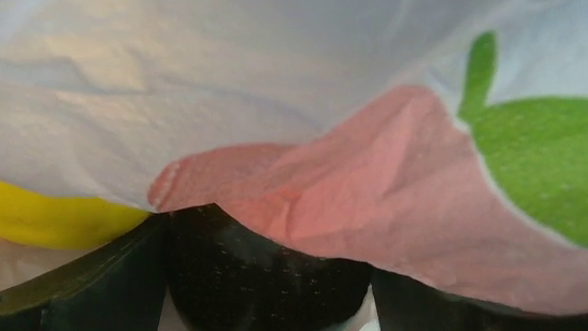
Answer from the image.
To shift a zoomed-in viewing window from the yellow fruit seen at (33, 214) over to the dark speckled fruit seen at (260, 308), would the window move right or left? Right.
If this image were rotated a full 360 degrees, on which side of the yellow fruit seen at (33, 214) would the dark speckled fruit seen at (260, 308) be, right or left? Right.
